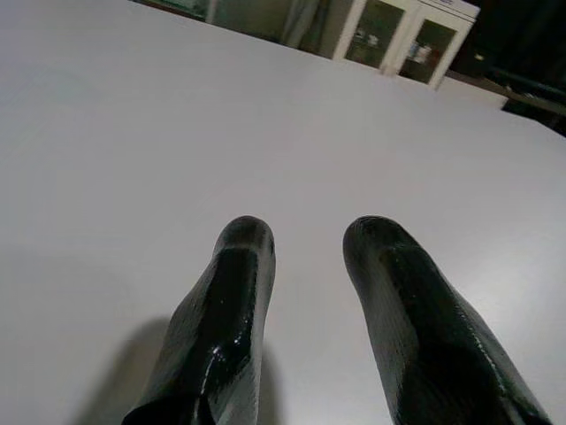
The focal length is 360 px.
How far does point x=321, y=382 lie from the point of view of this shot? It's roughly 11.2 centimetres from the lens.
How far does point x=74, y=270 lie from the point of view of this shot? It's roughly 11.8 centimetres from the lens.
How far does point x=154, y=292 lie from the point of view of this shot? It's roughly 12.1 centimetres from the lens.
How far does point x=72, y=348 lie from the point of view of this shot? It's roughly 9.9 centimetres from the lens.
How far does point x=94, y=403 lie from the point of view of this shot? It's roughly 9.0 centimetres from the lens.
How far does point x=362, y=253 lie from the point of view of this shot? It's roughly 9.1 centimetres from the lens.
